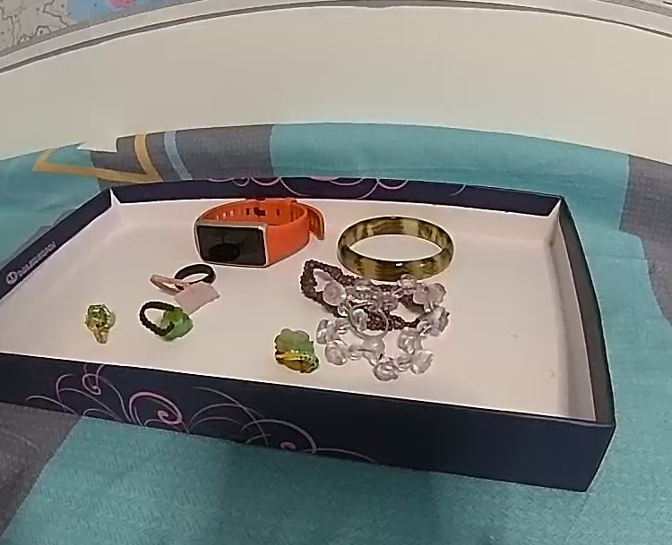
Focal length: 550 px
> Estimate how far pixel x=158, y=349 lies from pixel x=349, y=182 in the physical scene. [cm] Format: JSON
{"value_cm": 15.3}
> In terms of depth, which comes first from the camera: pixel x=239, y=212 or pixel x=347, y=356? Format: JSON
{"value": "pixel x=347, y=356"}
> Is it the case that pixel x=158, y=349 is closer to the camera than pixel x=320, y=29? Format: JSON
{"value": true}
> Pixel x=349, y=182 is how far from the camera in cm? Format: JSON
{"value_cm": 32.8}
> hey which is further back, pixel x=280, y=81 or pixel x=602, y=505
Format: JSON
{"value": "pixel x=280, y=81"}
